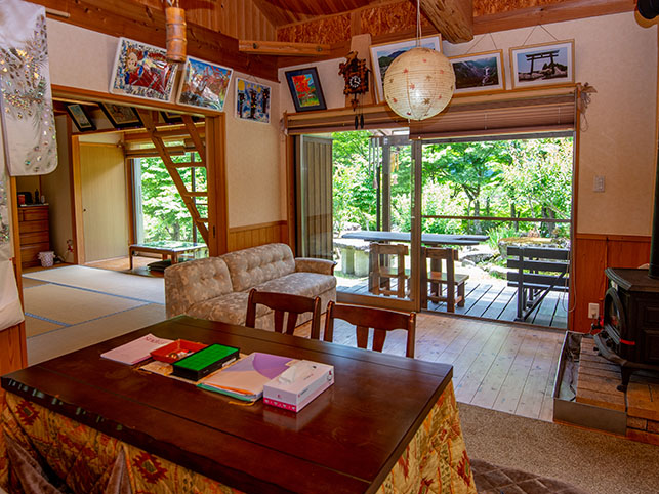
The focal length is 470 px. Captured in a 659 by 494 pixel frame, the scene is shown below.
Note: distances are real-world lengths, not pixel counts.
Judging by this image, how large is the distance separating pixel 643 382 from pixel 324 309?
256cm

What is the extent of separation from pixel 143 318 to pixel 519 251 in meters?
3.95

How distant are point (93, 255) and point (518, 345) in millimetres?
7050

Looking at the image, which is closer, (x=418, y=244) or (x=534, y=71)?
(x=534, y=71)

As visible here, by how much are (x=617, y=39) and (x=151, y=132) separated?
509cm

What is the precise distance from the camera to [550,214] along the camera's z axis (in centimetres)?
536

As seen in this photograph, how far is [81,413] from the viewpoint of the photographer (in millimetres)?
1433

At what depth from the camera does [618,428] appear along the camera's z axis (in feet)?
9.31

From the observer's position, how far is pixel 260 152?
5.16 metres

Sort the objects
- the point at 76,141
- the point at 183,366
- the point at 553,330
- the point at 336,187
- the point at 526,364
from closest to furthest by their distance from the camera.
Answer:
1. the point at 183,366
2. the point at 526,364
3. the point at 553,330
4. the point at 336,187
5. the point at 76,141

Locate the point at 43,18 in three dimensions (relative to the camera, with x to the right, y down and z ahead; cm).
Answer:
(-189, -151, 287)

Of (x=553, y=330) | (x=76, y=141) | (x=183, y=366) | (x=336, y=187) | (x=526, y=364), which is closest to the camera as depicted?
(x=183, y=366)

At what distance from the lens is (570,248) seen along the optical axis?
4.42 meters

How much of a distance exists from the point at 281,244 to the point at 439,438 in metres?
3.64

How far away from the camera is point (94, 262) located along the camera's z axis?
8.11 metres

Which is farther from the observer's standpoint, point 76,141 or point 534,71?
point 76,141

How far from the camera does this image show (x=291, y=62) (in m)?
5.21

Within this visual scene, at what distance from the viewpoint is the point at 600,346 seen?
3.24 metres

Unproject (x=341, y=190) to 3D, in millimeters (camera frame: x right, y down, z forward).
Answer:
(129, -677, 5472)

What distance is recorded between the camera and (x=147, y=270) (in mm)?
7574

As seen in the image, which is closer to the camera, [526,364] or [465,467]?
[465,467]

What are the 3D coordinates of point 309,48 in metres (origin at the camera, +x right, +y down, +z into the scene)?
(-0.21, -1.98, 4.53)

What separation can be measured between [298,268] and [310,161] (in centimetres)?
133
